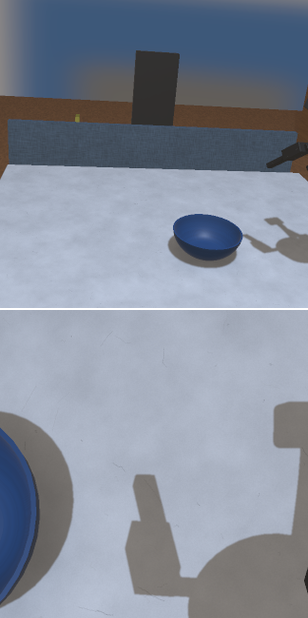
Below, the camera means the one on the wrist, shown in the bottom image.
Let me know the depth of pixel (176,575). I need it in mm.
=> 286
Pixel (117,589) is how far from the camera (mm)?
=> 290
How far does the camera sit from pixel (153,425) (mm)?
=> 312
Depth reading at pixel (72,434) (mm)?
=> 320
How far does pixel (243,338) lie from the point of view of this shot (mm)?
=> 317
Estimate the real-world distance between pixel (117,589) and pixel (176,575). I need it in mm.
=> 38
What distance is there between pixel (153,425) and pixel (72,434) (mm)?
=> 57
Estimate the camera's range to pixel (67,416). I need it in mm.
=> 324
